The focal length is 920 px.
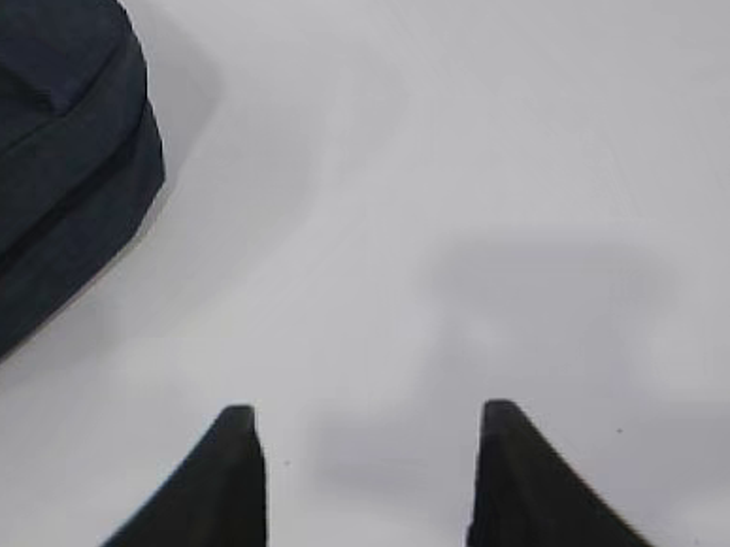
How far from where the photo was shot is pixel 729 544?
371 millimetres

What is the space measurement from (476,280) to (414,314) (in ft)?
0.118

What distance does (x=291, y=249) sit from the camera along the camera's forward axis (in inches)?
17.69

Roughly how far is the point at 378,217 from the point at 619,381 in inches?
5.52

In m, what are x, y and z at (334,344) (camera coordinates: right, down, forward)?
(-0.014, 0.032, 0.420)

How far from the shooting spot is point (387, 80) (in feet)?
1.696

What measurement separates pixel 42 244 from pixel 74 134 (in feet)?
0.176

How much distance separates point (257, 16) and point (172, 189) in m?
0.137

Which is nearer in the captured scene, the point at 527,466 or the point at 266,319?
the point at 527,466

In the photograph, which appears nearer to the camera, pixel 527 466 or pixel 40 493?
pixel 527 466

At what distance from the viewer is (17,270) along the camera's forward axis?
15.07 inches

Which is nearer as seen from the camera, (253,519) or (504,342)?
(253,519)

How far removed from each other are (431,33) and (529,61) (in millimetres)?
60

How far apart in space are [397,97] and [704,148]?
0.547ft

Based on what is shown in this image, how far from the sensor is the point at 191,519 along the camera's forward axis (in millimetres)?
88

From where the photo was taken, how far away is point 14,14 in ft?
1.218

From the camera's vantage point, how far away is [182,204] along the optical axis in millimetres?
465

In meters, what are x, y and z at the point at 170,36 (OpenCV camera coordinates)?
(-0.112, -0.136, 0.534)

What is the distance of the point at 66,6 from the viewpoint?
377 mm

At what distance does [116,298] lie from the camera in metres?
0.433

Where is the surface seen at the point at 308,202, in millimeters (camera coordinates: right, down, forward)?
(-29, -36, 466)
